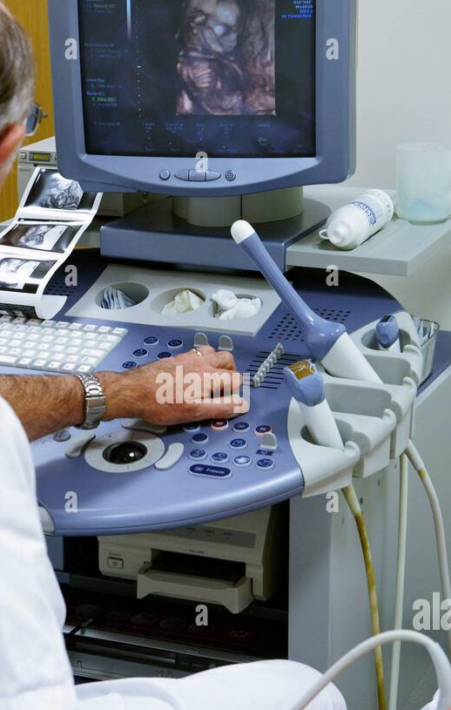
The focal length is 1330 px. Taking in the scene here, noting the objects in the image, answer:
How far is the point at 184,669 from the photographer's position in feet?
5.96

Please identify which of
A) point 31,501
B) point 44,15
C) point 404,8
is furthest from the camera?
point 44,15

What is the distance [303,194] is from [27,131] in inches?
41.5

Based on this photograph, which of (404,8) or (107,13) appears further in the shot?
(404,8)

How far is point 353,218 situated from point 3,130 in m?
0.93

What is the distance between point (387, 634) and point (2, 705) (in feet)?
1.35

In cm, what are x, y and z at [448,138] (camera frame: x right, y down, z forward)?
(38, -37, 231)

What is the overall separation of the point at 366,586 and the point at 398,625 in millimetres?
98

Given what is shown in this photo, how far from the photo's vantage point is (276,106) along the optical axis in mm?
1865

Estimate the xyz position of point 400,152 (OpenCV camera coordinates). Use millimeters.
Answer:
(268, -311, 2063)

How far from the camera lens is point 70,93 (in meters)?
1.91

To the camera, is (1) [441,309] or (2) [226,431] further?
(1) [441,309]

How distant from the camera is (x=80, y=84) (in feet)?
6.28

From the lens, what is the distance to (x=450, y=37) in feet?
7.45

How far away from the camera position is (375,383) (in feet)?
5.41

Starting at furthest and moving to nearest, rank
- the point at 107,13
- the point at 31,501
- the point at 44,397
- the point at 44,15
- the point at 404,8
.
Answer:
the point at 44,15, the point at 404,8, the point at 107,13, the point at 44,397, the point at 31,501

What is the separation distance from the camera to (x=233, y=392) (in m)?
1.65

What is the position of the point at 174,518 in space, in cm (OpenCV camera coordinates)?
(-5, 18, 142)

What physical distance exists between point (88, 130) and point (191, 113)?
157 mm

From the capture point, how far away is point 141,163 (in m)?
1.91

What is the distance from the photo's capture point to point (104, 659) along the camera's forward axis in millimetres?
1873

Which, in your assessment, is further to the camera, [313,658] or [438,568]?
[438,568]

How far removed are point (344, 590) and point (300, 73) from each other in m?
0.70
